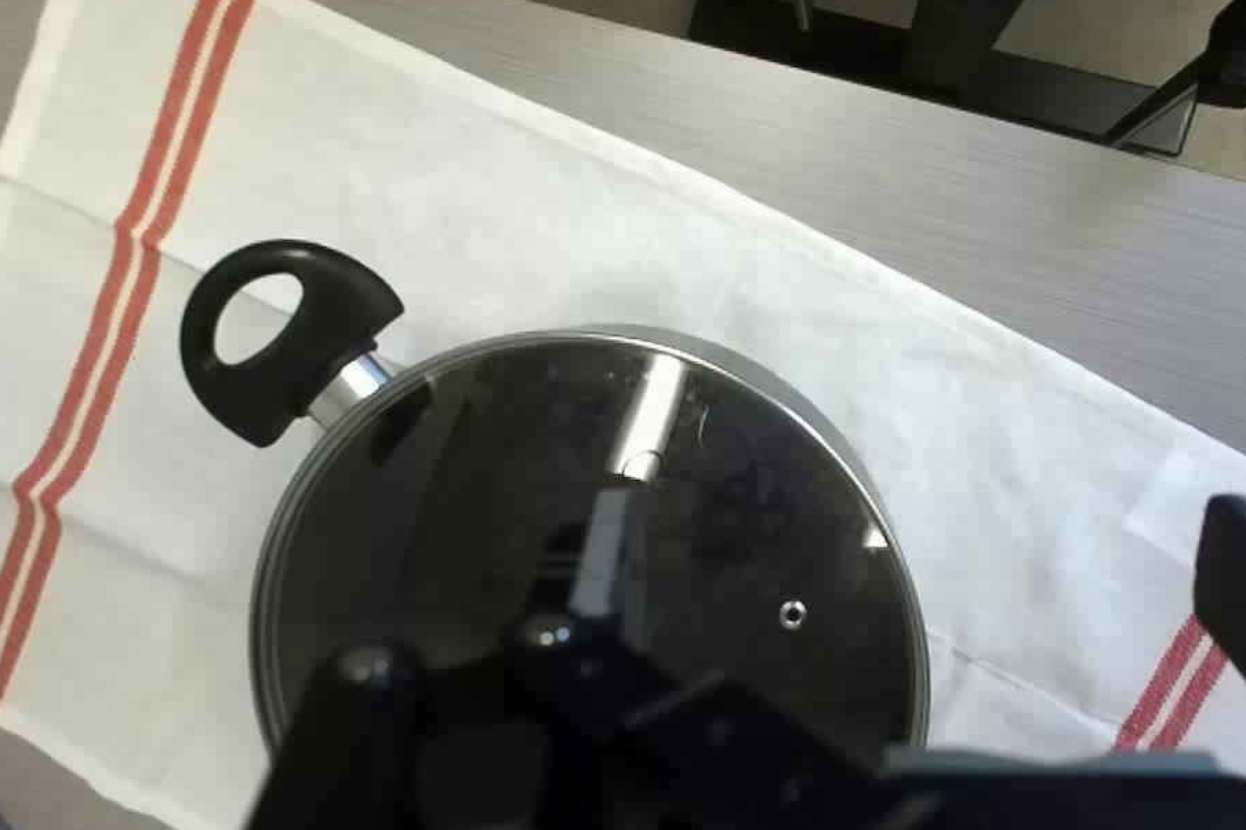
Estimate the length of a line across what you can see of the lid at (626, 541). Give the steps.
Physical span ≈ 21.8 cm
Edges: (270, 532), (895, 548)
Apparent span = sqrt((895 - 270)^2 + (548 - 532)^2) = 625 px
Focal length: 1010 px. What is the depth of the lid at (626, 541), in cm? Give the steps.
Depth = focal length * physical span / apparent span = 1010 * 21.8 / 625 = 35.2 cm
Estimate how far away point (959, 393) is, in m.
0.44
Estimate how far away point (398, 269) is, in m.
0.47
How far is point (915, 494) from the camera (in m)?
0.45
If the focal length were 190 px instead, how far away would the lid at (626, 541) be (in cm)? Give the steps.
Depth = focal length * physical span / apparent span = 190 * 21.8 / 625 = 6.6 cm
